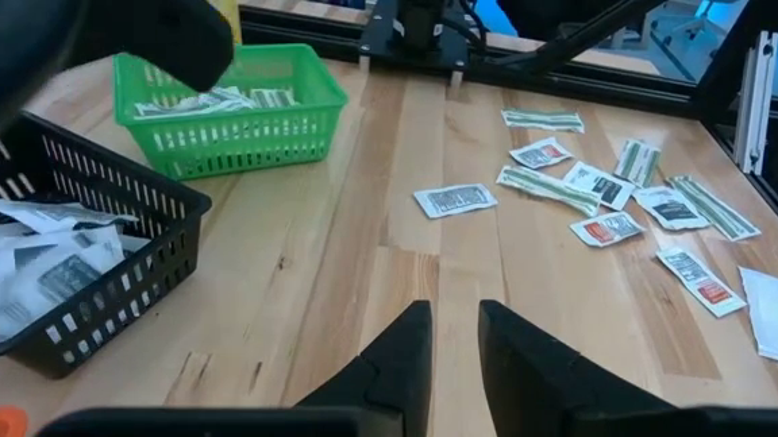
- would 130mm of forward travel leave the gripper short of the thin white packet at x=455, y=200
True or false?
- True.
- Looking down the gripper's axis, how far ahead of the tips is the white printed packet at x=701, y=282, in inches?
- 8.0in.
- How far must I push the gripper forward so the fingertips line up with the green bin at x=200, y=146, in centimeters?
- 21.7cm.
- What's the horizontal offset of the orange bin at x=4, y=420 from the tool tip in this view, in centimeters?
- 14.6cm left.
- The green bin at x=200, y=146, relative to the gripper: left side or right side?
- Left.
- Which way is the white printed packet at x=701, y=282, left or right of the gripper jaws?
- Right.
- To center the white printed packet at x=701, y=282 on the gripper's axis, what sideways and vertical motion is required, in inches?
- 8.0in right; 3.2in down.
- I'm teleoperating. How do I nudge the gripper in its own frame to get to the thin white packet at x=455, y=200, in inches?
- 0.8in right; 1.2in down; 9.9in forward.
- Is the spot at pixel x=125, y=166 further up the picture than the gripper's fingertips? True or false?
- True.
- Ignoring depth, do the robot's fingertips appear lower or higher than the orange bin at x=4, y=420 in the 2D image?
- Higher.
